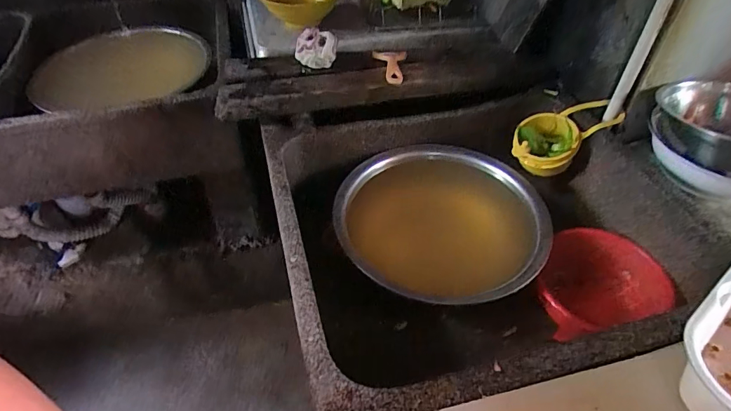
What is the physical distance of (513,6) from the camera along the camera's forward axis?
86.7 cm

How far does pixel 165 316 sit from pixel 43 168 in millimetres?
591

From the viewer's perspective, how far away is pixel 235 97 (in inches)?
29.09

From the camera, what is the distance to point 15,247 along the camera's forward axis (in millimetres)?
1197

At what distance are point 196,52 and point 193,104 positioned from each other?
28.8 cm

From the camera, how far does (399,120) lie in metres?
0.810

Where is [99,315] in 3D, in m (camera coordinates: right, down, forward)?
(-0.766, 0.318, 1.267)

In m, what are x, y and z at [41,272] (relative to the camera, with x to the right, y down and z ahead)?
(-0.868, 0.180, 1.181)

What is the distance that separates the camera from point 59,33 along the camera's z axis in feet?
4.046

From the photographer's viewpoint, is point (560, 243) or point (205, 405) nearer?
point (560, 243)

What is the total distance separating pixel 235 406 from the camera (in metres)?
1.261

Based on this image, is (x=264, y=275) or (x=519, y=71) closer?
(x=519, y=71)

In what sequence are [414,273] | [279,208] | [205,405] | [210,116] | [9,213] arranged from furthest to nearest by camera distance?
[205,405]
[9,213]
[210,116]
[414,273]
[279,208]

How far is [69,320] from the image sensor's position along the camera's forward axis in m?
1.241

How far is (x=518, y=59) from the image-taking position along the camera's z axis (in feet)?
2.879

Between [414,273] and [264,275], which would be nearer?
[414,273]

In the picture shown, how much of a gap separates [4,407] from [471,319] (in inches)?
23.19

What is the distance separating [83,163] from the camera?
922 mm

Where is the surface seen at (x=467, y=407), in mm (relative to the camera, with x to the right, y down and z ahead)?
(95, 188, 408)

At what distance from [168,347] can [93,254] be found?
13.40 inches

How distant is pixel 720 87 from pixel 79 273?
4.921ft

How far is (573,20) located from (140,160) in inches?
35.87

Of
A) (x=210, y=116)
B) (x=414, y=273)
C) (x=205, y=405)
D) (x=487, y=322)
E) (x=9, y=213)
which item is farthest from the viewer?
(x=205, y=405)
